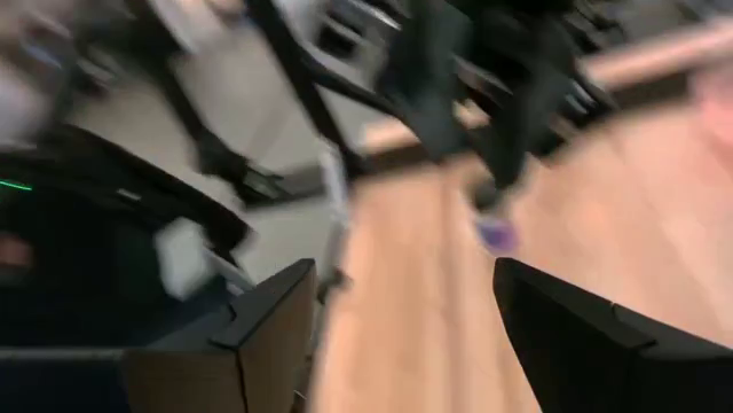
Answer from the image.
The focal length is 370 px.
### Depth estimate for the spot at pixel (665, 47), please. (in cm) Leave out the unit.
62.9

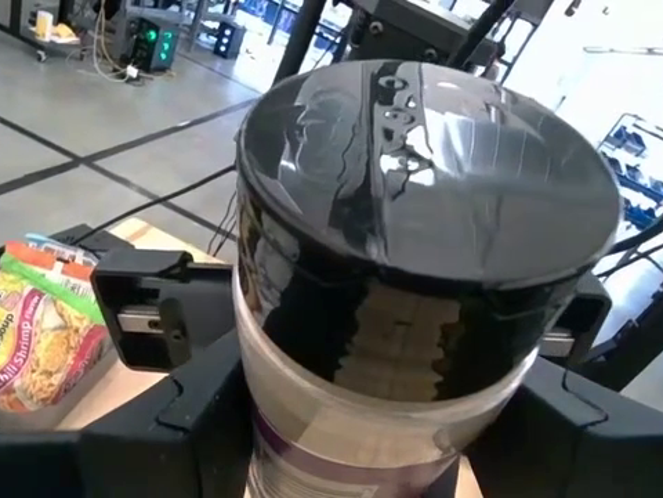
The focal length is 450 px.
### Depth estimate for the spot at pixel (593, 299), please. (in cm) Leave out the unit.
15.3

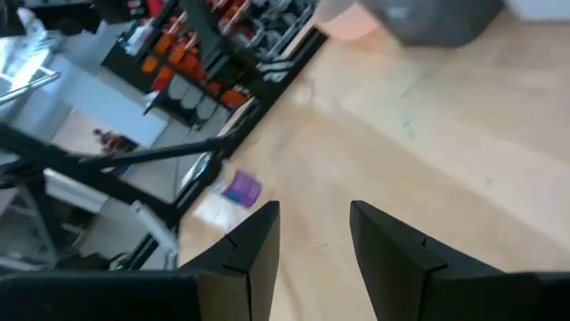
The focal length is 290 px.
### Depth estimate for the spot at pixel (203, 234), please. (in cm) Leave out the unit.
55.0

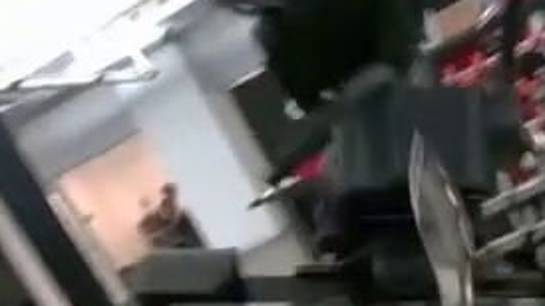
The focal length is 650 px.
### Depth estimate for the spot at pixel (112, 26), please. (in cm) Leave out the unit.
515.7

